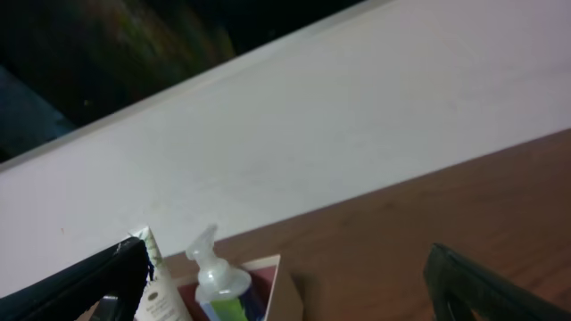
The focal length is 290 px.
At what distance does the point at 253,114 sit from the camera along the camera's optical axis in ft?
2.010

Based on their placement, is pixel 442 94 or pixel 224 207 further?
pixel 224 207

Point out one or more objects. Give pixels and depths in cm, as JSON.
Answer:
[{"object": "pump bottle", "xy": [216, 276], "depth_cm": 35.9}, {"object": "container", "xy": [284, 285], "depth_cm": 37.3}]

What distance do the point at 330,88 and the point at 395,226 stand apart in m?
0.291

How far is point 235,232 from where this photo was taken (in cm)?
71.3

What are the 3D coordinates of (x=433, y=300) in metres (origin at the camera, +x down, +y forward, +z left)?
(0.044, 0.091, -0.047)

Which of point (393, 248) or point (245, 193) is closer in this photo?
point (393, 248)

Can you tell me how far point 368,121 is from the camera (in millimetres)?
600

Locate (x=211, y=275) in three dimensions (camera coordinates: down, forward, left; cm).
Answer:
(14.6, 36.0, 8.9)

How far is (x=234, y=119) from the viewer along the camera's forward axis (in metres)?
0.620

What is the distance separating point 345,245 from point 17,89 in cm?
96.1

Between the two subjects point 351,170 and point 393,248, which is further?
point 351,170

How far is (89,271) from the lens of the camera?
0.230ft

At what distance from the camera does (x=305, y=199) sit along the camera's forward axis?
2.194ft

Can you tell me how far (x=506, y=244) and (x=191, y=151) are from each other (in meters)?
0.586

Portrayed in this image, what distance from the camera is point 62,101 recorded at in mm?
796

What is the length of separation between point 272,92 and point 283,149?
124 mm

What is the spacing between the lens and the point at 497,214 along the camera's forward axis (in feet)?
1.437
